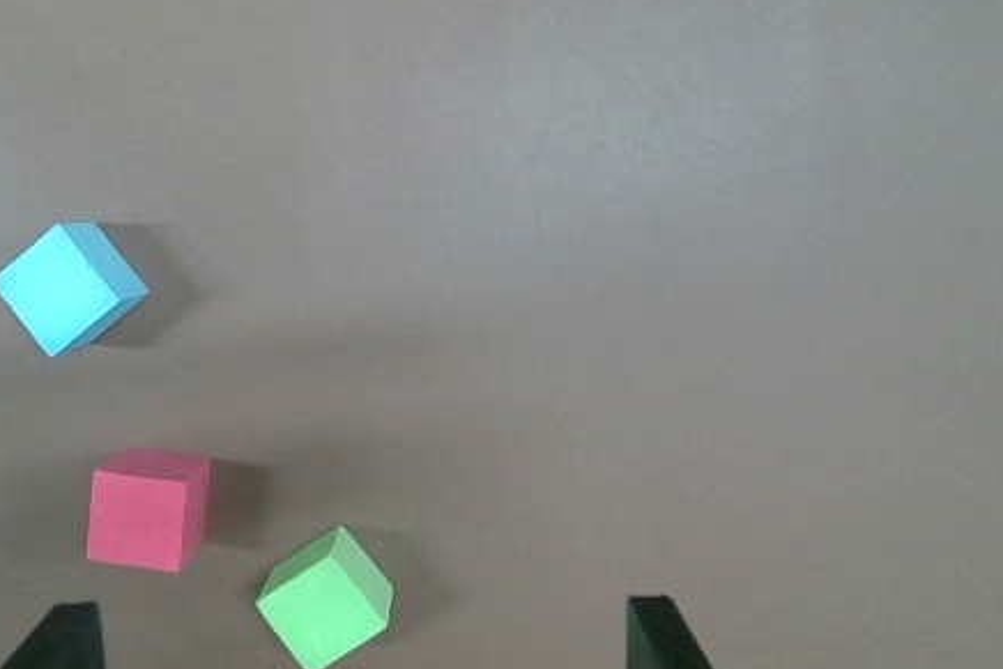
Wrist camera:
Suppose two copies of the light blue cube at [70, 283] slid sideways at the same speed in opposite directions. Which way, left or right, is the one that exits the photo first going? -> left
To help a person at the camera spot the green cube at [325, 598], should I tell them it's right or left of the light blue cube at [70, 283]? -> right
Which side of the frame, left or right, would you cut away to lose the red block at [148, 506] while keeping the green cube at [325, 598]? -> left
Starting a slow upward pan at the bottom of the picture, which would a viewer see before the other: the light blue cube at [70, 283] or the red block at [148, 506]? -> the red block
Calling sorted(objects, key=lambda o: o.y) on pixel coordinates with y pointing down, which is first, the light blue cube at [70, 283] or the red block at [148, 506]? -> the light blue cube
